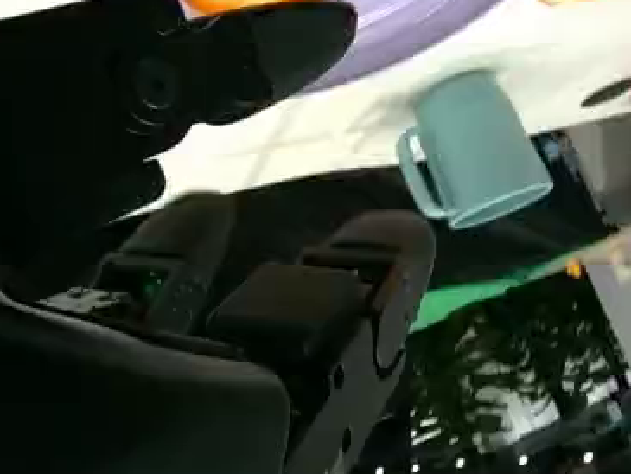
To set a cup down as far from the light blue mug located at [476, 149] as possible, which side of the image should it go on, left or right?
Left
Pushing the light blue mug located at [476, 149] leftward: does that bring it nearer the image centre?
Yes
